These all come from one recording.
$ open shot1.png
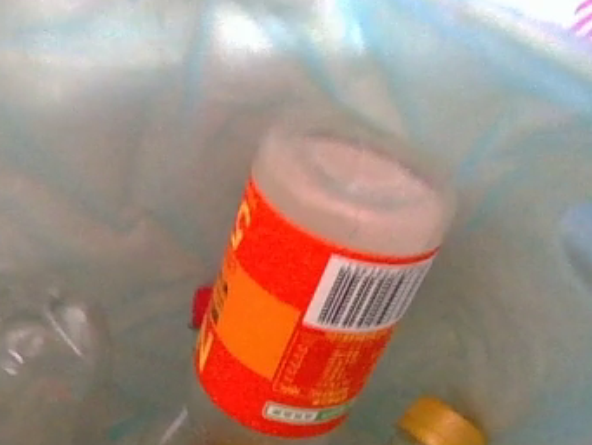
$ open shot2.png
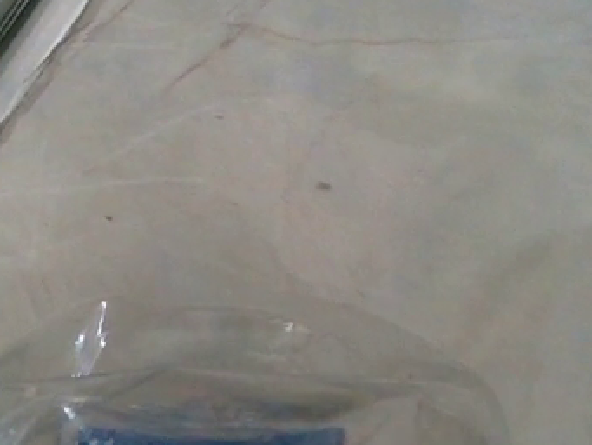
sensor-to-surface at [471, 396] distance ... 14 centimeters
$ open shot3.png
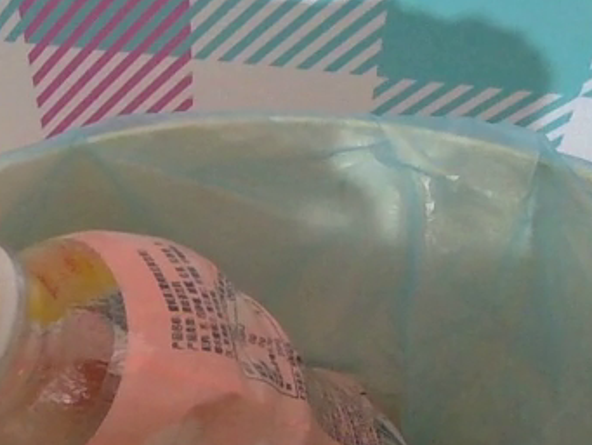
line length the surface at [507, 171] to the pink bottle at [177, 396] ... 12 centimeters
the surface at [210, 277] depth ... 14 centimeters
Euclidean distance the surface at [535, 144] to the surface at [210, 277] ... 10 centimeters
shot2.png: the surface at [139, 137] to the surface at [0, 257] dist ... 3 centimeters
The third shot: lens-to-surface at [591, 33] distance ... 30 centimeters
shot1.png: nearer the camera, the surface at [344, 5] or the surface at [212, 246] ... the surface at [344, 5]
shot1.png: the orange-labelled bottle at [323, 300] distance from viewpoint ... 19 centimeters
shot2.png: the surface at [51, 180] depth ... 11 centimeters
